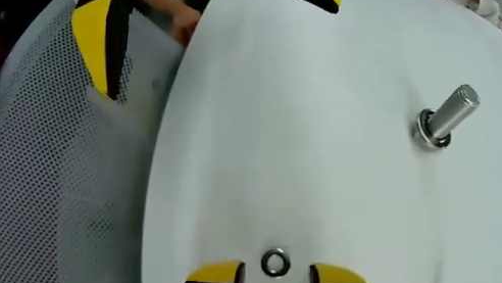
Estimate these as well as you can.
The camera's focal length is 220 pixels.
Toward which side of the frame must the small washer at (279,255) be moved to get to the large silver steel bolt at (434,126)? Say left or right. right
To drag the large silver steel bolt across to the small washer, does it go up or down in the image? down
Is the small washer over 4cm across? No
